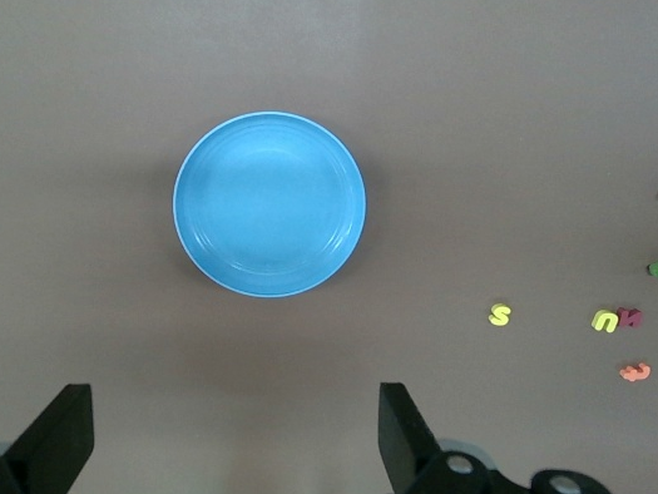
TCP line-up move for the blue plate seen at <268, 198>	1.0cm right, 4.3cm up.
the blue plate seen at <268, 198> ahead of fingertips along the gripper's axis	35.7cm.
